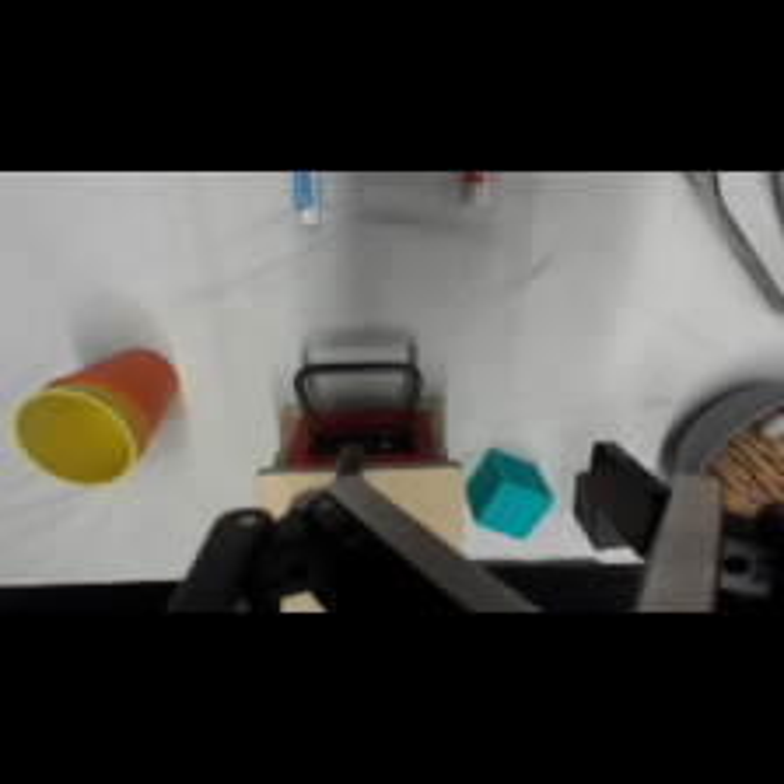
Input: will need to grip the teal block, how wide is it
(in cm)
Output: 7.3 cm
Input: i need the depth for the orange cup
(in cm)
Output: 33.4 cm
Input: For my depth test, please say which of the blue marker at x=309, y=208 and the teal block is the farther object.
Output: the teal block
